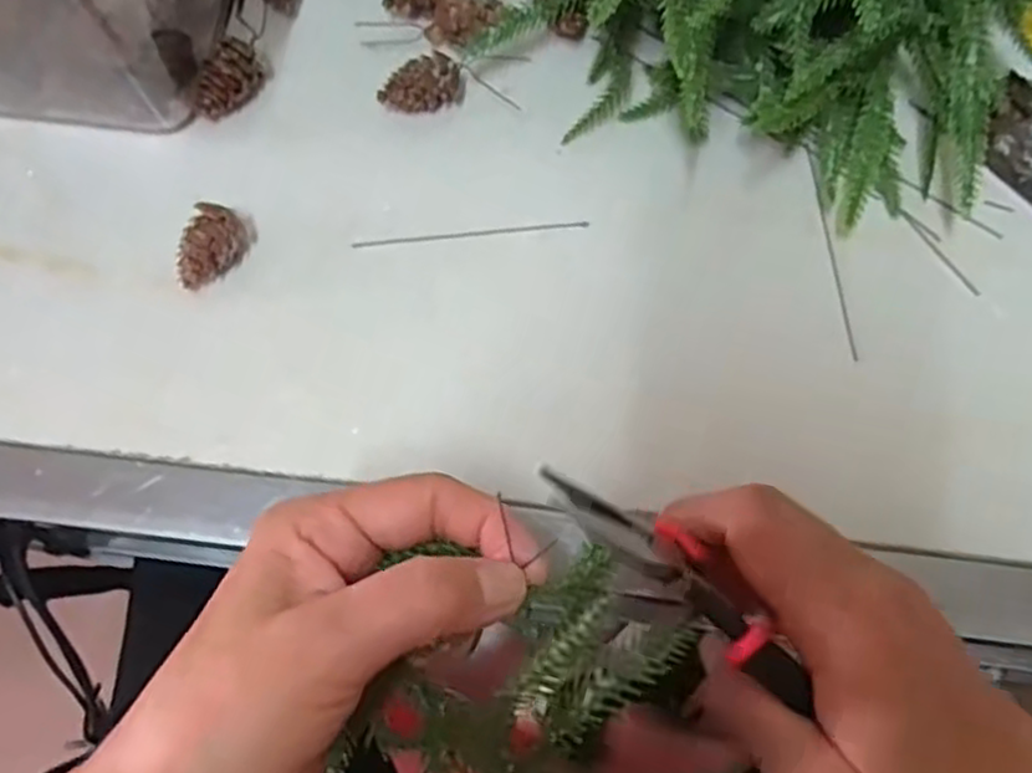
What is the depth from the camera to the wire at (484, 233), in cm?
35.9
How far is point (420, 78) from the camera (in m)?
0.358
